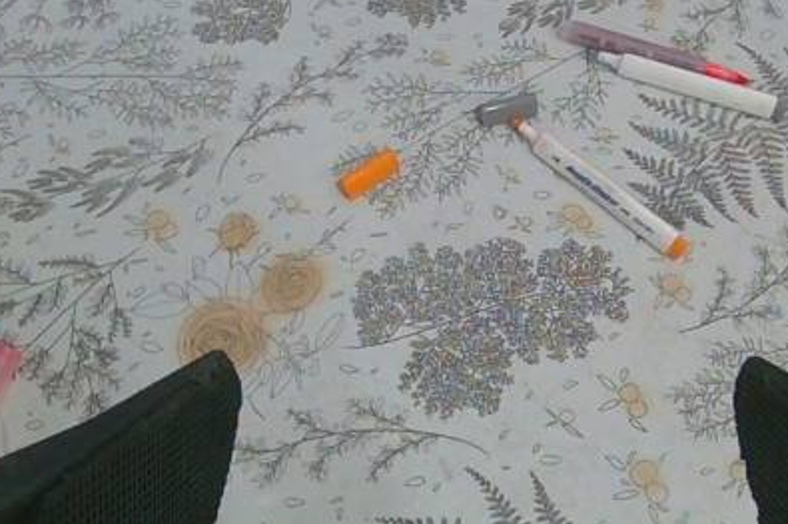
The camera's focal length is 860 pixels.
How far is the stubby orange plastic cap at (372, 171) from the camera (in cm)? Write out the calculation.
Real size ≈ 3.3 cm
Opposite edges: (341, 192), (398, 156)
Size in pixels = √((398 - 341)² + (192 - 156)²) = 67 px
Depth = focal length · real size / size in pixels = 860 · 3.3 / 67 = 42.4 cm
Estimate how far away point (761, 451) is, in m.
0.14
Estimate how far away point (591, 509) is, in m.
0.37
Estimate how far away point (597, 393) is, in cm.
39.1
